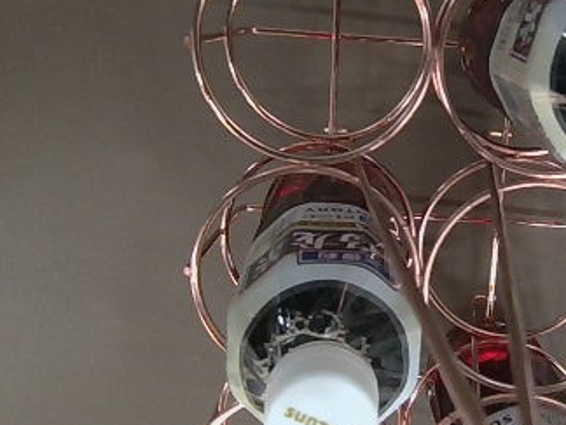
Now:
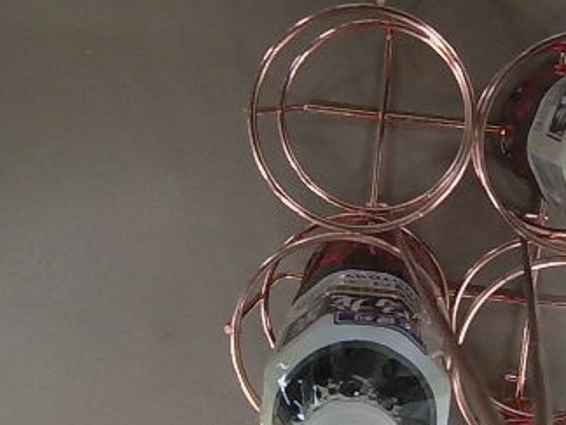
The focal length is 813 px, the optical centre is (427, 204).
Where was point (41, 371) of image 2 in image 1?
[1, 347]
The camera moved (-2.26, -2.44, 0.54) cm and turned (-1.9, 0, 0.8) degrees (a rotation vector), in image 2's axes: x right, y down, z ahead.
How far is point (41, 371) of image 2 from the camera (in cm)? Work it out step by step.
Same point in image 1: (1, 347)
Lens distortion: small
Without the rotation = (1, 347) rotated by (1.9, 0, -0.8) degrees = (5, 325)
Shift in y = 325 - 371 = -46 px
Pixels from centre = 325 - 204 = 121 px
Depth = (focal length * move down - pixels from centre * move ahead) / shift = (813 * (-2.44) - 121 * 0.54) / (-46) = (-1983.72 - 65.34) / (-46) = -2049.06 / (-46) = 44.5 cm
